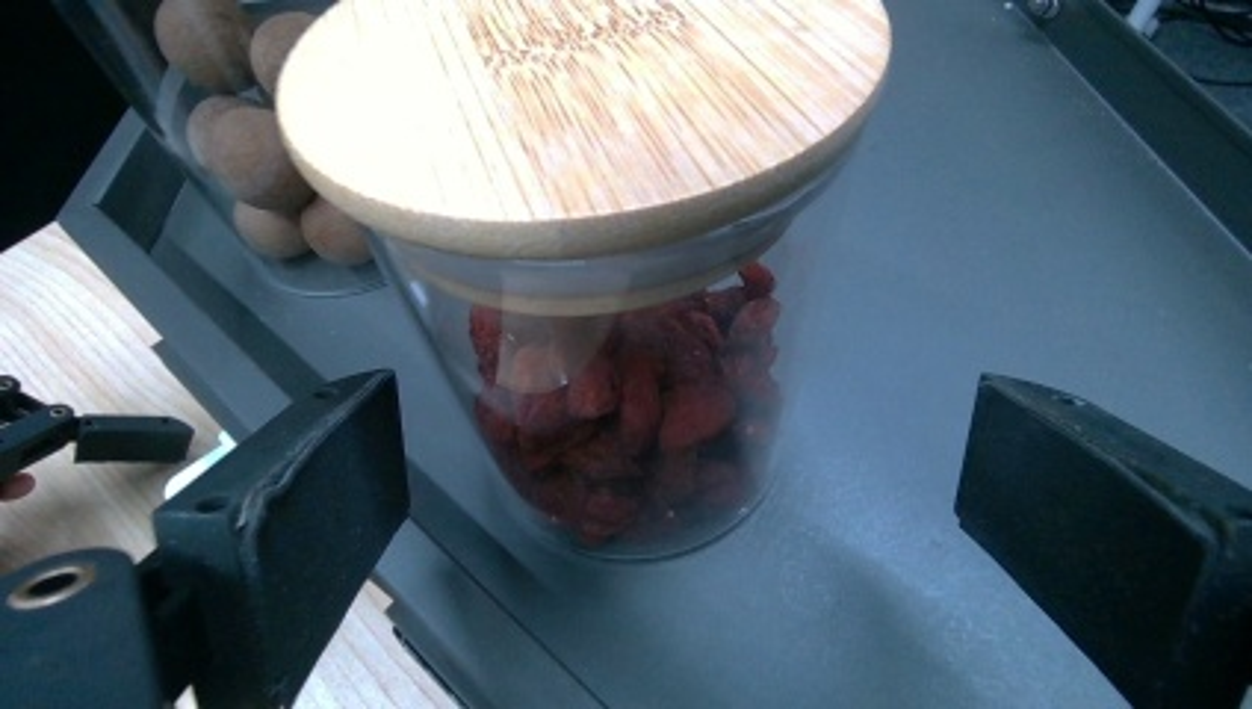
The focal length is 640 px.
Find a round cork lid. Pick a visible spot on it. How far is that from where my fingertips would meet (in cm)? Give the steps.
Where the fingertips would meet: pixel (675, 391), depth ~ 11.2 cm
Round cork lid: pixel (518, 128), depth ~ 6.1 cm
Ahead = object depth - fingertip depth = 6.1 - 11.2 = -5.1 cm
Right of the fingertips ~ -1.9 cm
Down from the fingertips ~ -2.8 cm
Straight-line distance = sqrt(ahead**2 + right**2 + down**2) = sqrt((-5.1)**2 + (-1.9)**2 + (-2.8)**2) = 6.1 cm
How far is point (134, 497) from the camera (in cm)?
28.8
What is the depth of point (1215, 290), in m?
0.15
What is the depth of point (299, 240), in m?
0.17
